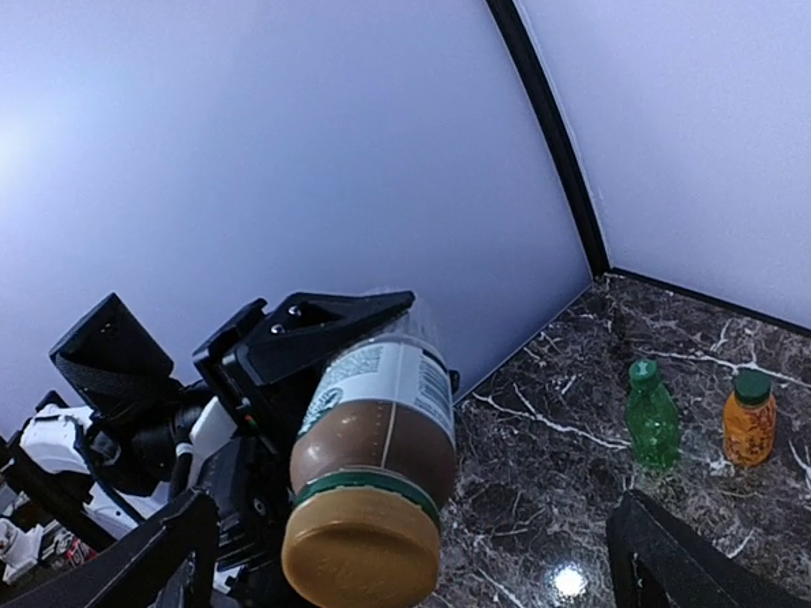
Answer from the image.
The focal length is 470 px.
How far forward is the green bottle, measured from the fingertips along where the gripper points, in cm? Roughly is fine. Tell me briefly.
Roughly 27 cm.
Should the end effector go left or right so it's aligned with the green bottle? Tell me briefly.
Hmm, right.
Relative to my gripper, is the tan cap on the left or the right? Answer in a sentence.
It's left for the tan cap.
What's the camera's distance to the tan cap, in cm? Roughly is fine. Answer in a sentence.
I'd estimate 9 cm.
